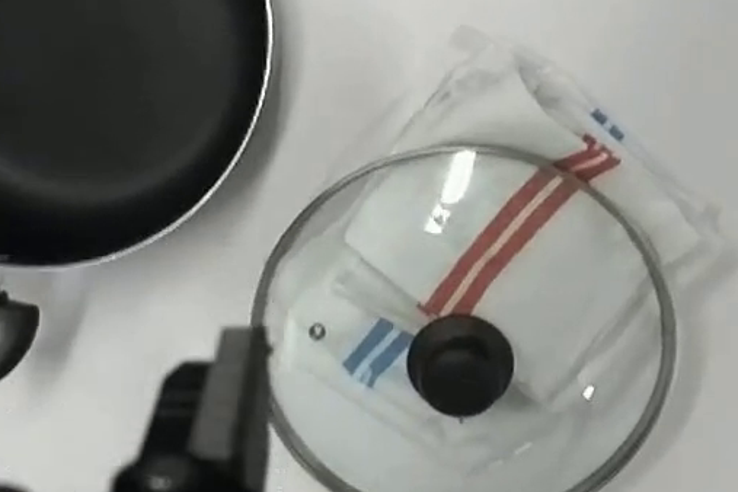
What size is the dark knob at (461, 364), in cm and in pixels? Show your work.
Physical size: about 5.6 cm
Edges: (424, 327), (497, 400)
Size in the image = sqrt((497 - 424)^2 + (400 - 327)^2) = 103 px
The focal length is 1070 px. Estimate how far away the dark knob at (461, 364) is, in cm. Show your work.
Distance = focal length * physical size / size in the image = 1070 * 5.6 / 103 = 58.2 cm
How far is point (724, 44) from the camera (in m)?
0.62
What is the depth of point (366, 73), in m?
0.63
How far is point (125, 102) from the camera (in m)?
0.65
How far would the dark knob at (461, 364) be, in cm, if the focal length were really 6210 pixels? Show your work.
Distance = focal length * physical size / size in the image = 6210 * 5.6 / 103 = 337.6 cm
